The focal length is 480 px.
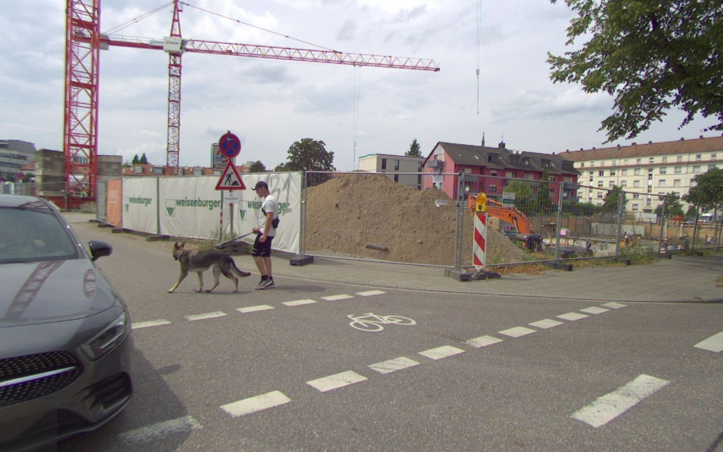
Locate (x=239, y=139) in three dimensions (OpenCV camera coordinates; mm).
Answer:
(-3034, -2061, 11910)

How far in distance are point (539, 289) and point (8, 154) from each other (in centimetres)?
8518

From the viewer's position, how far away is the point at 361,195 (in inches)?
664

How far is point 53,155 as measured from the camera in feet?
114

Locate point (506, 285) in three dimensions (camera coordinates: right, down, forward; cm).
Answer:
(255, 102, 859)

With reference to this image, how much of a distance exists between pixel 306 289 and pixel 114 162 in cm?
3525

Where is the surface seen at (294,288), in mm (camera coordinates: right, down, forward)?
(-1083, 963, 7804)

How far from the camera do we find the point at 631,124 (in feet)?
55.2

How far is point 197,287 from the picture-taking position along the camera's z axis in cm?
768

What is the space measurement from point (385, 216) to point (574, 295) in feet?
28.3

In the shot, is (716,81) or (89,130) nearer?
(716,81)

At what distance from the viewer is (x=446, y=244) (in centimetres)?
1569

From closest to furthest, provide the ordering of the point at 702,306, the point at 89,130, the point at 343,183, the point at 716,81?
the point at 702,306
the point at 716,81
the point at 343,183
the point at 89,130

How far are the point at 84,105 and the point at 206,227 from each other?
3106 centimetres

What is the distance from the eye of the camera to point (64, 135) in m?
37.0

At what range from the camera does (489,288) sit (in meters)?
8.33

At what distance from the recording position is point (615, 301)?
777 cm

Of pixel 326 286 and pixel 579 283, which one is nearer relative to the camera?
pixel 326 286

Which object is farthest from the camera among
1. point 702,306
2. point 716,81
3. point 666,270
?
point 716,81

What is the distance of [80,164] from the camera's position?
3790 centimetres

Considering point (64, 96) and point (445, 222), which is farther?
point (64, 96)

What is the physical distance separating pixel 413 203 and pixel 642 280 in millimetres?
8130

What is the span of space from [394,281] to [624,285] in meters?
4.17
